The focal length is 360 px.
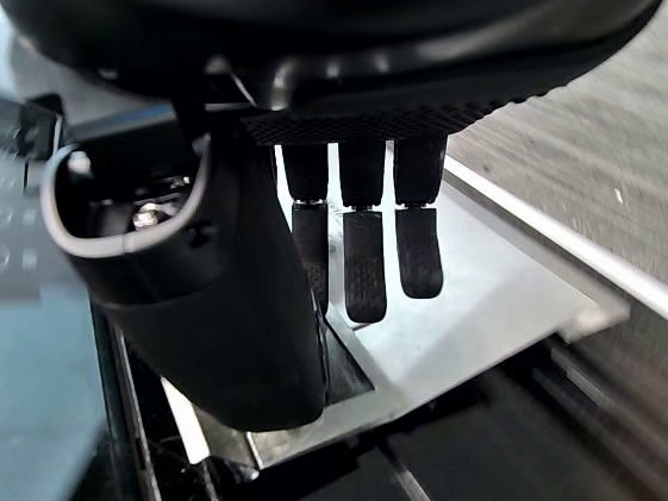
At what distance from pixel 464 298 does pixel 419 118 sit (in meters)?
0.138

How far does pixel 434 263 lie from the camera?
0.140 metres

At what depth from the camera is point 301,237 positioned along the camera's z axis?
0.484ft

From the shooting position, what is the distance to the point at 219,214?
0.050m

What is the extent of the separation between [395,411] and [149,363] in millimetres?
108

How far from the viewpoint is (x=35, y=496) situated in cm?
12.7

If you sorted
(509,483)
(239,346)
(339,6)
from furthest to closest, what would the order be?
1. (509,483)
2. (239,346)
3. (339,6)

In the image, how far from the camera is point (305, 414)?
0.097 meters

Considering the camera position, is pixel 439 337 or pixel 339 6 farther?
pixel 439 337

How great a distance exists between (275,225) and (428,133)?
5.5cm

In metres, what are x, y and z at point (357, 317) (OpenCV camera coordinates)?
(0.009, 0.026, 0.138)

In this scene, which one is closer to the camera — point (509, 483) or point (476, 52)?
point (476, 52)

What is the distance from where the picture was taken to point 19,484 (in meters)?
0.129

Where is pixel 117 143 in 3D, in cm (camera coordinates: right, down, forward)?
(-2.8, -1.4, 4.6)

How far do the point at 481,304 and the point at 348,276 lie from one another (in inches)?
3.69

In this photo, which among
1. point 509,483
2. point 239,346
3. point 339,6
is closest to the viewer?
point 339,6

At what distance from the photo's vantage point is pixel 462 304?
193 millimetres

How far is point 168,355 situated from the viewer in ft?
0.198

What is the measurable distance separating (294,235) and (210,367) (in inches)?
3.51

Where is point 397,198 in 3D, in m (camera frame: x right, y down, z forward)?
(0.026, -0.021, 0.145)

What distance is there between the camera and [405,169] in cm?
13.6

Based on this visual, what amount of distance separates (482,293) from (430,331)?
0.051 metres

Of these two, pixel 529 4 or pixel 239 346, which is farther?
pixel 239 346
